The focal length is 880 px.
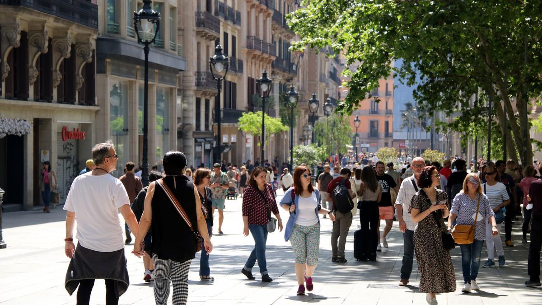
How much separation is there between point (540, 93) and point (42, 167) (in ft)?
54.5

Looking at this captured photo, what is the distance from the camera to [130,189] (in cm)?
1680

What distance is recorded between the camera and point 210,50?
168ft

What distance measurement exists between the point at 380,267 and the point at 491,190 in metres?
2.41

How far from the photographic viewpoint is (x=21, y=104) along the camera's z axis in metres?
27.0

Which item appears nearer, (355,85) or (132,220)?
(132,220)

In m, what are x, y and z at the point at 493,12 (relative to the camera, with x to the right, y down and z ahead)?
(4.88, -3.06, 19.28)

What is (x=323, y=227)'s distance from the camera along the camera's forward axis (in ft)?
77.3

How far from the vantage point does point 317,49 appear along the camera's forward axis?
82.5 ft

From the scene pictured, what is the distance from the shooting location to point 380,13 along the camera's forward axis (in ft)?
62.3

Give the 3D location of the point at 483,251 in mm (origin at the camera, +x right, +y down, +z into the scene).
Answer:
(4124, 1907, 17047)

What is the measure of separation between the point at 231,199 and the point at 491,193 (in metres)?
25.0

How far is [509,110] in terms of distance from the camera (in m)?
26.9

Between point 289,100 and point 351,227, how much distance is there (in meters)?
19.5

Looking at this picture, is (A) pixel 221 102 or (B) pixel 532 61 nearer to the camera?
(B) pixel 532 61

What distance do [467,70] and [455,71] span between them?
1420 millimetres

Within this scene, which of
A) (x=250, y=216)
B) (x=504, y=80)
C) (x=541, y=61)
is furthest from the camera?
(x=504, y=80)

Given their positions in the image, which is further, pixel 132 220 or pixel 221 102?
pixel 221 102

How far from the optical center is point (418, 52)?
64.0ft

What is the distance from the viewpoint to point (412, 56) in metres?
19.8

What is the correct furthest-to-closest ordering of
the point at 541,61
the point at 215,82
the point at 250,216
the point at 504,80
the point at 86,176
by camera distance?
the point at 215,82
the point at 504,80
the point at 541,61
the point at 250,216
the point at 86,176

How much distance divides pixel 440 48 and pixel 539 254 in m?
13.3

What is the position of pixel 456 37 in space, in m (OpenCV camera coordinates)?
(4.02, -2.49, 19.11)
